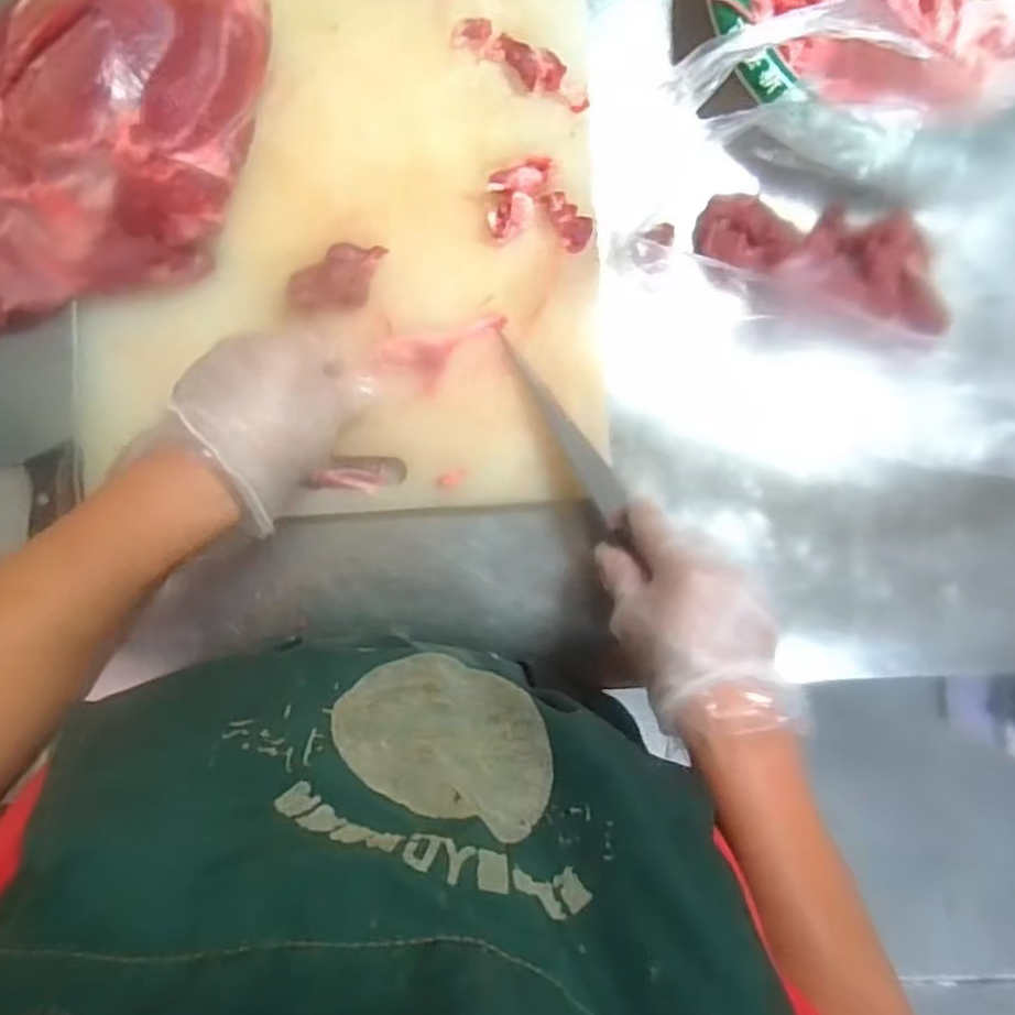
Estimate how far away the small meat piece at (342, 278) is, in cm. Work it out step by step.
Opposite edges: (287, 306), (387, 251)
Physical size ≈ 6.7 cm
Size in the image = sqrt((387 - 287)^2 + (306 - 251)^2) = 114 px
Focal length ≈ 750 px
Depth = focal length * physical size / size in the image = 750 * 6.7 / 114 = 44.1 cm
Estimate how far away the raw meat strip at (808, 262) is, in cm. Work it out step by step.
Opposite edges: (693, 239), (947, 312)
Physical size ≈ 16.2 cm
Size in the image = sqrt((947 - 693)^2 + (312 - 239)^2) = 264 px
Depth = focal length * physical size / size in the image = 750 * 16.2 / 264 = 46.0 cm
